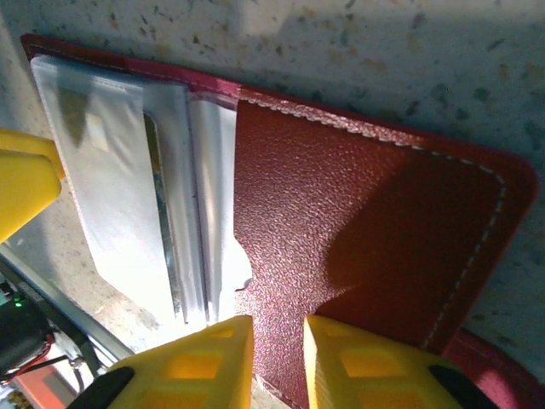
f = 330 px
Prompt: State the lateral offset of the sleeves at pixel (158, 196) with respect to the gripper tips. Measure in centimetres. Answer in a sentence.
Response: Seen from the wrist camera, the sleeves at pixel (158, 196) is offset from the fingertips by 3.5 cm left.

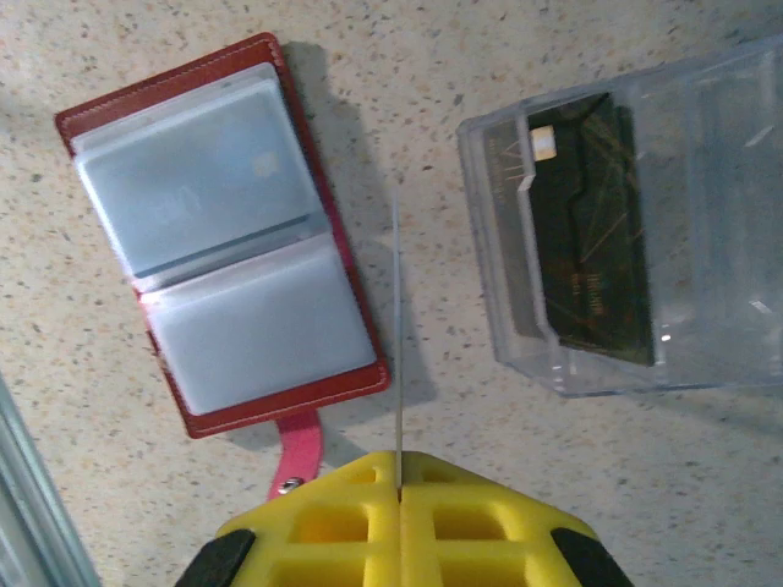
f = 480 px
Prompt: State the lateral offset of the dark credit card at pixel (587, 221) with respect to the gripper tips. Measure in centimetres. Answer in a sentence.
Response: Seen from the wrist camera, the dark credit card at pixel (587, 221) is offset from the fingertips by 6.4 cm right.

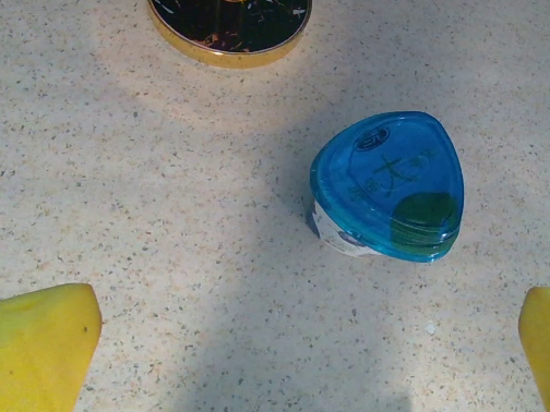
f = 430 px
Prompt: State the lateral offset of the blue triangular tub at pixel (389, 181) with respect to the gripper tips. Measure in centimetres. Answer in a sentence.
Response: Seen from the wrist camera, the blue triangular tub at pixel (389, 181) is offset from the fingertips by 4.9 cm right.

